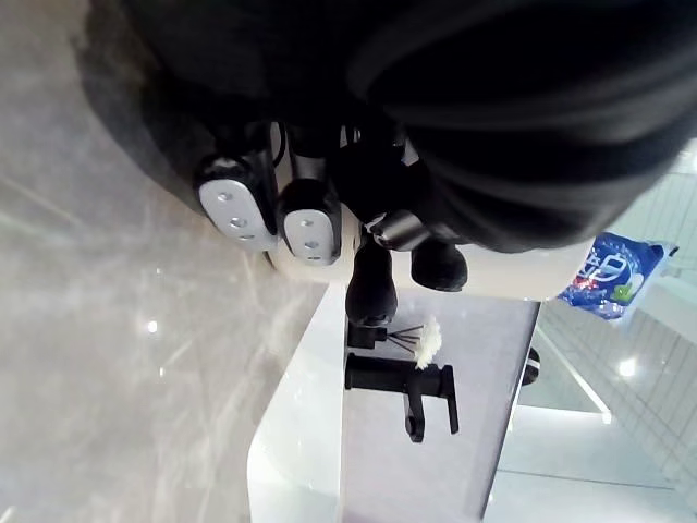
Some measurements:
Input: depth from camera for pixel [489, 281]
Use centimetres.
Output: 15.5 centimetres.
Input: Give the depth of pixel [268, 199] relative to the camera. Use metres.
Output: 0.095 metres, roughly.
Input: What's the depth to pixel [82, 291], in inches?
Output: I'd estimate 2.6 inches.
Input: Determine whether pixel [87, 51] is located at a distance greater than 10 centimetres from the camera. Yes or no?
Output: no
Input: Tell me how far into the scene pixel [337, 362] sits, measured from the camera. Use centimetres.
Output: Depth: 42.3 centimetres.
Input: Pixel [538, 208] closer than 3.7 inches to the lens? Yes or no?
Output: yes
